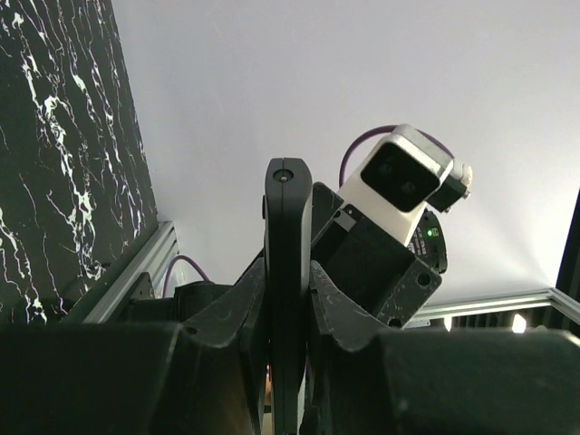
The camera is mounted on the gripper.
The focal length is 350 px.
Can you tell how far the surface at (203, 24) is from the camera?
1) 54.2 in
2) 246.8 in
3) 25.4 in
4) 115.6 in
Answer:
3
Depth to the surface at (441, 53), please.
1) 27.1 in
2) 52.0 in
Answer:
1
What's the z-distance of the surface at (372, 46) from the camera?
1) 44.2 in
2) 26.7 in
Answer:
2
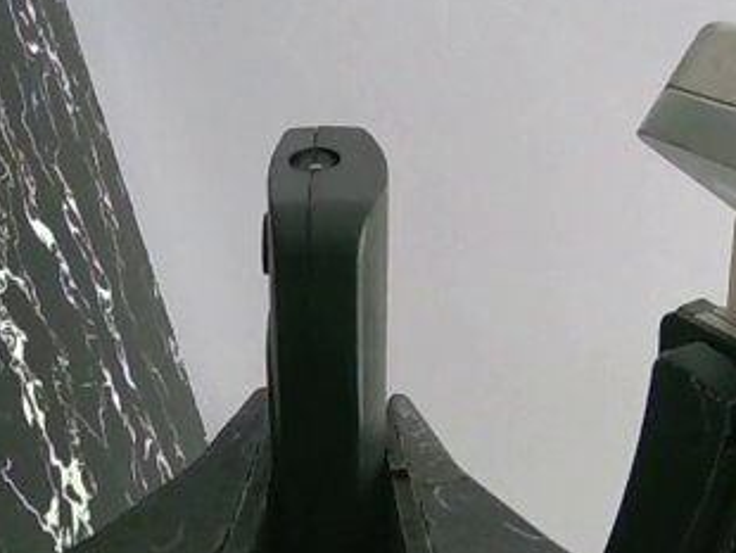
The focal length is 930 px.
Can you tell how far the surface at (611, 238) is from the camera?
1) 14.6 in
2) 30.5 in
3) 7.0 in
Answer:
2
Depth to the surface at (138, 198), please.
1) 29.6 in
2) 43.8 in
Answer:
1
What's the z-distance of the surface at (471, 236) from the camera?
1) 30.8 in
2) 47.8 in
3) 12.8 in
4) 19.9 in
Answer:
1
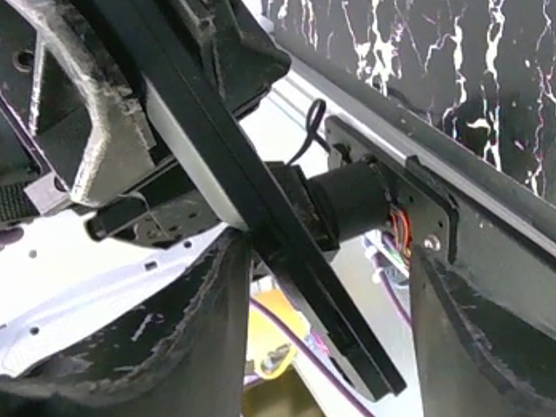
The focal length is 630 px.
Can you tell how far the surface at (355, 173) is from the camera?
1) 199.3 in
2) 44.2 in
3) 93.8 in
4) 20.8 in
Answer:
4
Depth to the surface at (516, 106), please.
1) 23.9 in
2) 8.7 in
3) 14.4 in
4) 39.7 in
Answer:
3
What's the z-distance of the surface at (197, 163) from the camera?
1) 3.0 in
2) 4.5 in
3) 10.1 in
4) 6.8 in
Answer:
2
